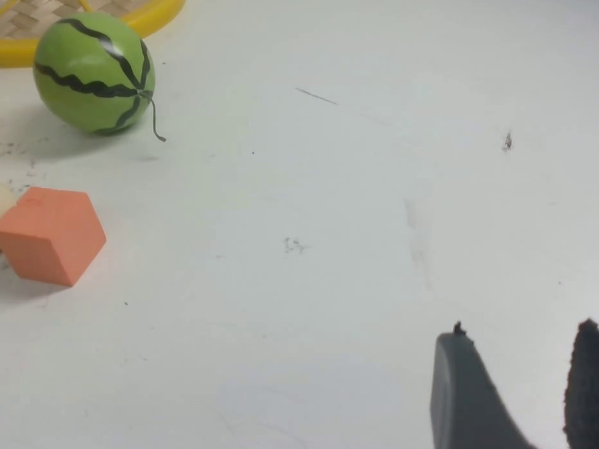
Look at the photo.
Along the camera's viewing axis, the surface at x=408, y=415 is 236 mm out.
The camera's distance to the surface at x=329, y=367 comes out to 255 mm.
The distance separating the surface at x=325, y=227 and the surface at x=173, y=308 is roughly 93 mm.
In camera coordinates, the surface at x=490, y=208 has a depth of 321 mm.
